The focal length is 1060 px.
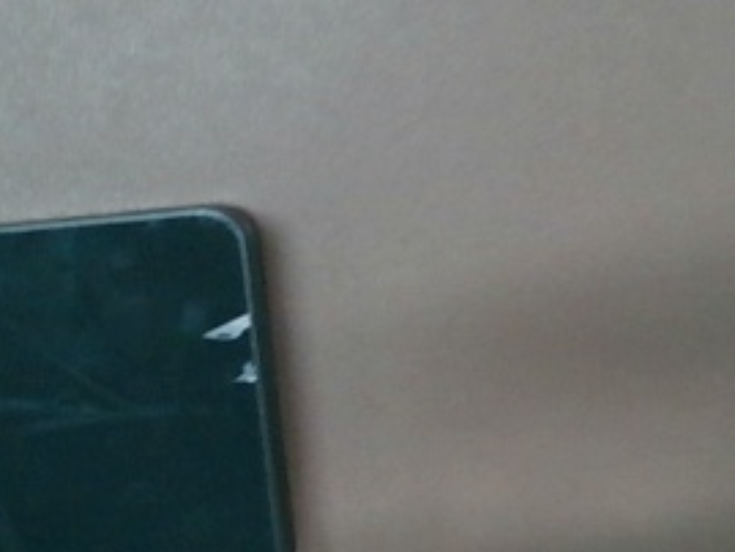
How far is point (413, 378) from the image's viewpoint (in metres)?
0.238

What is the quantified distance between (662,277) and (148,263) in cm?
11.2

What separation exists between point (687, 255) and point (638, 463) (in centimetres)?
4.8

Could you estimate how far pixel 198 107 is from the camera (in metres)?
0.238

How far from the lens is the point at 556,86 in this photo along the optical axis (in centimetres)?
22.9

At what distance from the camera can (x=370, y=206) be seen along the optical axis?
0.236 m

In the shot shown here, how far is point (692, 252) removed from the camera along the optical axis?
0.752 feet

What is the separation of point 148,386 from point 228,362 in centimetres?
1.9

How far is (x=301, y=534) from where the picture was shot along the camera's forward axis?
0.245 meters

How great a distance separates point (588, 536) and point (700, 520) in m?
0.025

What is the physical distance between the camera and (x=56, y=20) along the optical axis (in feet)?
0.784

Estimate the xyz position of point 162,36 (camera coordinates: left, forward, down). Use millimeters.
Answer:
(45, 237, -53)

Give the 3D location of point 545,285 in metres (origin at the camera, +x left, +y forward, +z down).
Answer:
(-0.039, 0.233, 0.002)

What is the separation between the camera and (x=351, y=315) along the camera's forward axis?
238 mm

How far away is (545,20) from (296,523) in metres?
0.126

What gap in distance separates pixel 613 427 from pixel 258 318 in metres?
0.082

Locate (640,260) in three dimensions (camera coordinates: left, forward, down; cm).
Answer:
(-6.0, 23.0, -0.3)

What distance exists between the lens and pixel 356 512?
0.796 feet
